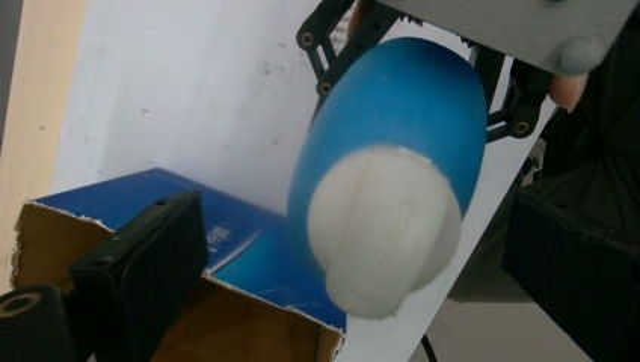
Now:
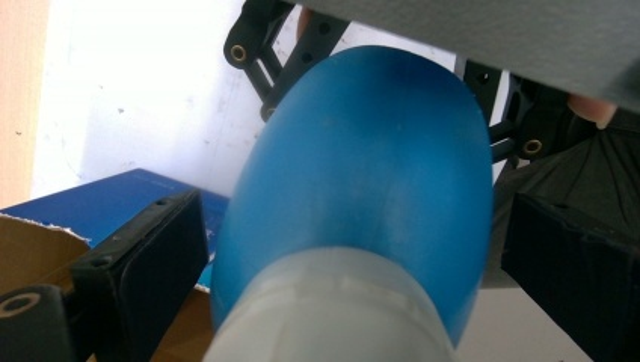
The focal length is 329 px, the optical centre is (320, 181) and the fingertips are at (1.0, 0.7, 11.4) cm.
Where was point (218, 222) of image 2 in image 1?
[235, 222]
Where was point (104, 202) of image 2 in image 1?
[126, 199]
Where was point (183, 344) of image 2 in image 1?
[195, 342]
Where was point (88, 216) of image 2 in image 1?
[112, 211]
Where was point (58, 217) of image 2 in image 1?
[88, 210]
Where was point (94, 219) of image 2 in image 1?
[118, 214]
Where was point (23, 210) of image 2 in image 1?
[54, 201]
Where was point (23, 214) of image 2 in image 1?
[56, 205]
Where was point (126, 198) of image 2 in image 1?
[146, 195]
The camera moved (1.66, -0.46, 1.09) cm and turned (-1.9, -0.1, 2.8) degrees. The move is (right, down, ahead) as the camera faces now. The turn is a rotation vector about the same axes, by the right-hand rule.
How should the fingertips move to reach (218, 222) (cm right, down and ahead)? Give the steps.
In image 1: (235, 222)
Lens distortion: small
Without the rotation = (235, 222) rotated by (1.9, 0.1, -2.8) degrees = (238, 215)
Shift in x = 238 - 218 = 20 px
Pixels from centre = 238 - 320 = -82 px
Depth = (focal length * move right - pixels from centre * move ahead) / shift = (329 * 1.66 - (-82) * 1.09) / 20 = (546.14 - (-89.38)) / 20 = 635.52 / 20 = 31.8 cm
Right of the camera = (x - centre x) * depth / focal length = (218 - 320) * 31.8 / 329 = -9.9 cm
Down from the camera = (y - centre y) * depth / focal length = (222 - 181) * 31.8 / 329 = 4.0 cm
From the fingertips = (right, down, depth) - fingertips = (-9.9, 4.0, 31.8) - (1.0, 0.7, 11.4) = (-10.9, 3.3, 20.4) cm
Between the fingers? no
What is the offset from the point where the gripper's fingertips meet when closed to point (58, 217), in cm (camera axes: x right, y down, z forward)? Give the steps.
In image 1: (88, 210)
Lens distortion: small
Without the rotation = (88, 210) rotated by (1.9, 0.1, -2.8) degrees = (91, 210)
Shift in x = 91 - 58 = 33 px
Pixels from centre = 91 - 320 = -229 px
Depth = (focal length * move right - pixels from centre * move ahead) / shift = (329 * 1.66 - (-229) * 1.09) / 33 = (546.14 - (-249.61)) / 33 = 795.75 / 33 = 24.1 cm
Right of the camera ~ -19.5 cm
Down from the camera ~ 2.7 cm
From the fingertips = (right, down, depth) - fingertips = (-19.5, 2.7, 24.1) - (1.0, 0.7, 11.4) = (-20.5, 2.0, 12.7) cm
Between the fingers? no
